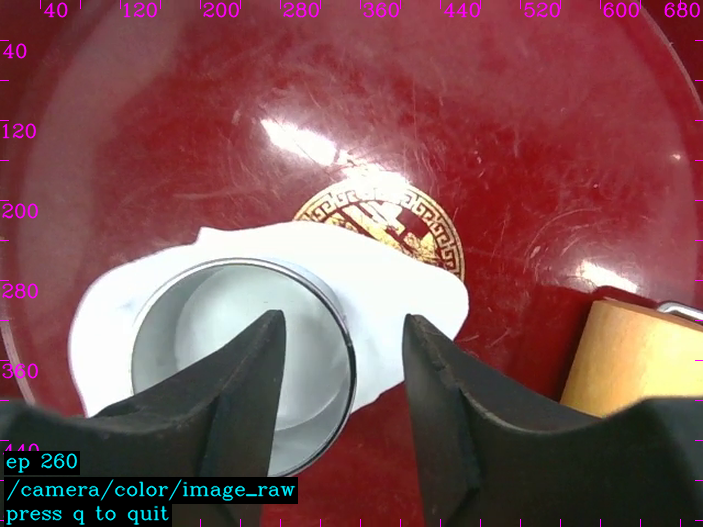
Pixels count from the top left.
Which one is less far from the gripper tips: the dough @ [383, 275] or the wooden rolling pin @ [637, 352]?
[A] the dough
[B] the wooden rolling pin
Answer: A
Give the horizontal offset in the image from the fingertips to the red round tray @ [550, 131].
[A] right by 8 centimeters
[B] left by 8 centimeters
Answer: A
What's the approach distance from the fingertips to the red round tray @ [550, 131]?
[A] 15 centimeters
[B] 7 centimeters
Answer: B
